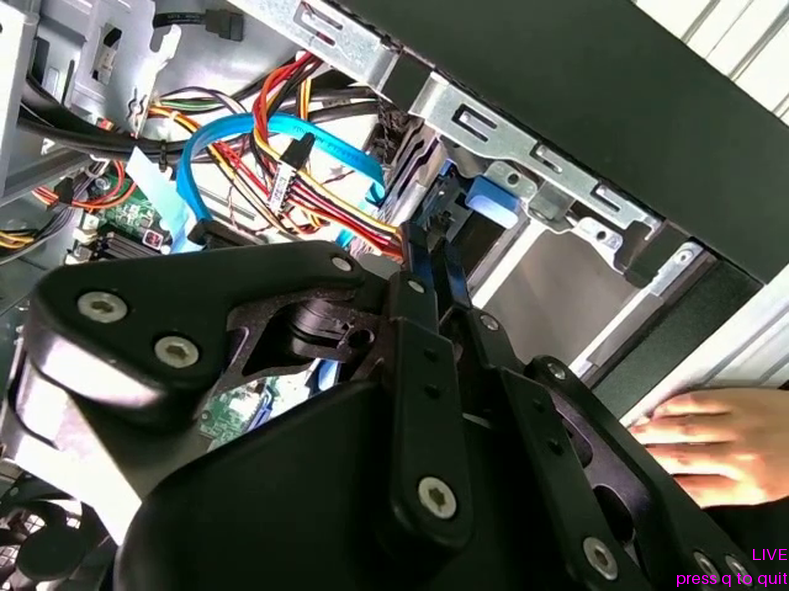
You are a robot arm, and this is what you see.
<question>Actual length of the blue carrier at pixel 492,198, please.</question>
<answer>1.7 centimetres</answer>
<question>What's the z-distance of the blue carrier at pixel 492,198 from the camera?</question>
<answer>14.9 centimetres</answer>
